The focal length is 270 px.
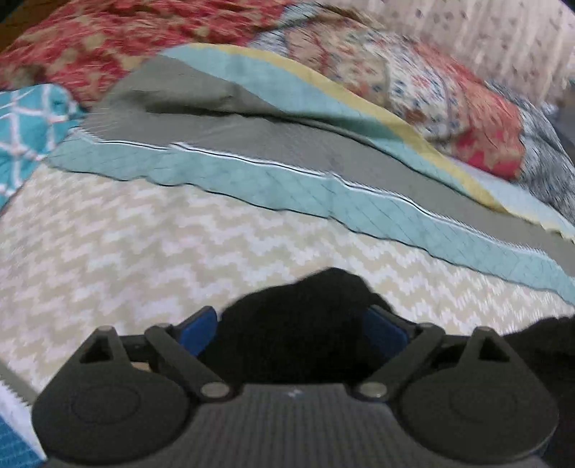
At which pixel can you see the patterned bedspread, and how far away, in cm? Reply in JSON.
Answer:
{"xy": [144, 230], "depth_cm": 23.6}

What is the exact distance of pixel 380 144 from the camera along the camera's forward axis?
1.329ft

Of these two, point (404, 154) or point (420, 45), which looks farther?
point (420, 45)

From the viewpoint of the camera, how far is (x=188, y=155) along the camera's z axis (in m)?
0.32

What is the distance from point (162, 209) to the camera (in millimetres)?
257

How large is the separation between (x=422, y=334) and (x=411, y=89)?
0.47m

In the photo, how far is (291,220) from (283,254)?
1.84 inches

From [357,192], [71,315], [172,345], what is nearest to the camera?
[172,345]

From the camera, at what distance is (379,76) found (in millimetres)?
389

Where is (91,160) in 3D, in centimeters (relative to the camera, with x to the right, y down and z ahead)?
(-29.5, -12.7, 29.2)

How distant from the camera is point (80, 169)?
0.912ft

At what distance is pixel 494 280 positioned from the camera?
11.35 inches

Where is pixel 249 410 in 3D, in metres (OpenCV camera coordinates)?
(-0.010, 0.037, 0.052)

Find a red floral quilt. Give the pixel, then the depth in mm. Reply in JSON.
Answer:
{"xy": [449, 97], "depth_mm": 388}

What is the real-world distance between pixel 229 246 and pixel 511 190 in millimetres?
584

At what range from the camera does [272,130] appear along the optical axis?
0.39 metres

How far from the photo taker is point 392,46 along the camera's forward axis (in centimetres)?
49.4

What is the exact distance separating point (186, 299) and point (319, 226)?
0.15 m

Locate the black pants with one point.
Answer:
(302, 320)

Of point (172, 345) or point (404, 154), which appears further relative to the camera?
point (404, 154)

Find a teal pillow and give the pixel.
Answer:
(25, 122)
